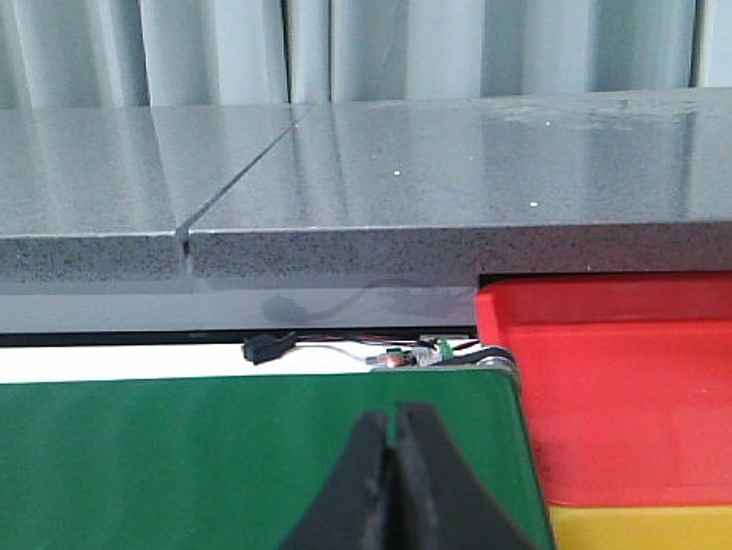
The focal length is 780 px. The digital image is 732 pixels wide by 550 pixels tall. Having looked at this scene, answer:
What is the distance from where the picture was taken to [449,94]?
1.168m

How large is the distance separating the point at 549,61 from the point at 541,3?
0.268ft

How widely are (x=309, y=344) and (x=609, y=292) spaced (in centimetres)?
23.2

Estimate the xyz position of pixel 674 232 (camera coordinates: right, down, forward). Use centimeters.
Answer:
(21.8, -3.0, 54.9)

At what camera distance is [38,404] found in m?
0.413

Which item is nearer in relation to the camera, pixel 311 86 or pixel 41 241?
pixel 41 241

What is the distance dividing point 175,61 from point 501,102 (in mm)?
494

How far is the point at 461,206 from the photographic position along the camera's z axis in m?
0.612

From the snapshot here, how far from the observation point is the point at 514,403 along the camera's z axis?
38.5 centimetres

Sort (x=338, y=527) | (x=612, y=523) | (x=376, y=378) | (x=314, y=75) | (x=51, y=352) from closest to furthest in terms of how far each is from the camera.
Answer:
(x=338, y=527) < (x=612, y=523) < (x=376, y=378) < (x=51, y=352) < (x=314, y=75)

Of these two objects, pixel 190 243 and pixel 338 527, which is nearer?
pixel 338 527

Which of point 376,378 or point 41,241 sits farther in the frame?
point 41,241

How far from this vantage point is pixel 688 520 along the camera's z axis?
36.3cm

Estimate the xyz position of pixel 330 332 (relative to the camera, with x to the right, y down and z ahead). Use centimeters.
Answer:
(-2.9, 4.6, 62.7)

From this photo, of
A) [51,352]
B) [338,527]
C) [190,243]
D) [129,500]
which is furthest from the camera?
[51,352]

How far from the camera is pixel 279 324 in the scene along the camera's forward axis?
2.068ft

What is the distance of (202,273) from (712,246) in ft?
1.227

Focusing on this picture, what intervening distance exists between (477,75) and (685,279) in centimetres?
64.8

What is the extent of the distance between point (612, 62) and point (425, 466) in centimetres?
117.0

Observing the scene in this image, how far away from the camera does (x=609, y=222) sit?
1.820 feet

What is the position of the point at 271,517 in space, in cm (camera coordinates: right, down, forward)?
(-3.8, 9.7, 31.9)

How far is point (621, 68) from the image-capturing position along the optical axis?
1.159 metres

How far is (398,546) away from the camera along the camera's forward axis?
0.305ft
